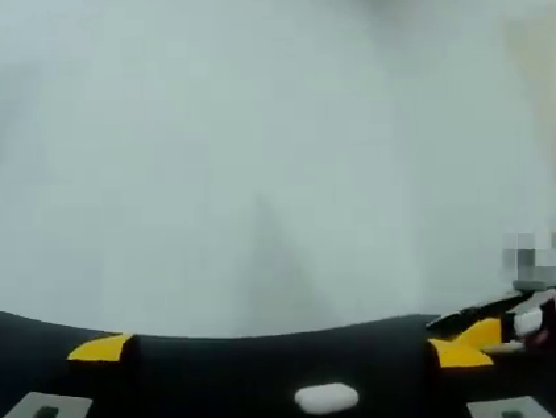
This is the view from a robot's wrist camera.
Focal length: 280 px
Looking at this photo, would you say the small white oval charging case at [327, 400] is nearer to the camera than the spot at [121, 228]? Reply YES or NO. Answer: YES
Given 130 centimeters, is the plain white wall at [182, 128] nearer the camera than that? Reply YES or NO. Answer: YES
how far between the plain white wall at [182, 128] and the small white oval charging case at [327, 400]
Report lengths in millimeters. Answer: about 544 millimeters
